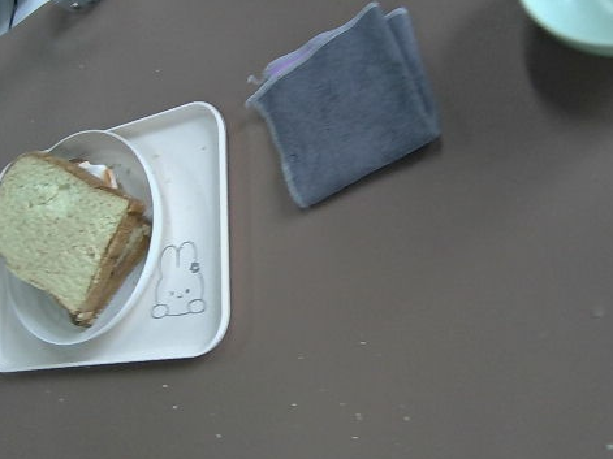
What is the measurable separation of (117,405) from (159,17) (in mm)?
370

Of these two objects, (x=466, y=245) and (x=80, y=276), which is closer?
(x=466, y=245)

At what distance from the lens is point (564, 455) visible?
0.35 meters

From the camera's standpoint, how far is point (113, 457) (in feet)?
1.76

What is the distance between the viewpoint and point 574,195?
37.5cm

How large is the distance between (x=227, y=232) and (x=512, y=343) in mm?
243

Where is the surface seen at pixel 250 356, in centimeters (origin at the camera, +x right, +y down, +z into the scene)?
(-4.4, 10.1, 48.0)

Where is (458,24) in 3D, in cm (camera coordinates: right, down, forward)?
(11.1, -15.0, 43.4)

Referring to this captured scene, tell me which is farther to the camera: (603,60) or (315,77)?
(315,77)

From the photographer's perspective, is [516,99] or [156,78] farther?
[156,78]

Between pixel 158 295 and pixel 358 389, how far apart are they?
208 mm

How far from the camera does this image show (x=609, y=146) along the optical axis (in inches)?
14.50

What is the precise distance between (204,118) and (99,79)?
15.8 cm

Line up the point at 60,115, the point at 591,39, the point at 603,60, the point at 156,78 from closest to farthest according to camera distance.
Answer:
the point at 591,39 → the point at 603,60 → the point at 156,78 → the point at 60,115

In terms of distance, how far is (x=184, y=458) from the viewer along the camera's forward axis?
0.50 metres

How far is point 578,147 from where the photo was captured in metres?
0.38

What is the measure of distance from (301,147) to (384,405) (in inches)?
8.03

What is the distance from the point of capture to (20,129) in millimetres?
682

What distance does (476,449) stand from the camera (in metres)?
0.38

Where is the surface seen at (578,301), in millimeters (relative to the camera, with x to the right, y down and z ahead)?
(167, 44, 364)

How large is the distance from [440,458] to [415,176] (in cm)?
19.3

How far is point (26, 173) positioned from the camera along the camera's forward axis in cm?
56.0

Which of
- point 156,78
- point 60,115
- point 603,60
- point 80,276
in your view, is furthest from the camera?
point 60,115
